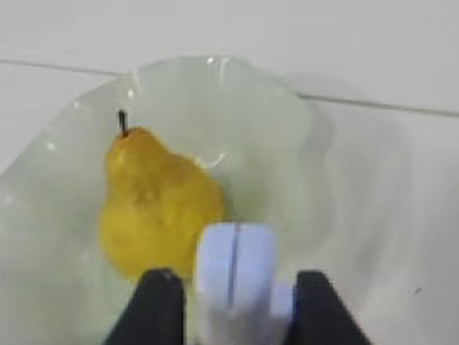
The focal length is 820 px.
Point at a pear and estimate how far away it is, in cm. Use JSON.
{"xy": [163, 199], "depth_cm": 44.5}
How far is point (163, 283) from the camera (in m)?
0.11
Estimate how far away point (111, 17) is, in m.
0.70
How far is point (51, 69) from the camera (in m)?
0.69
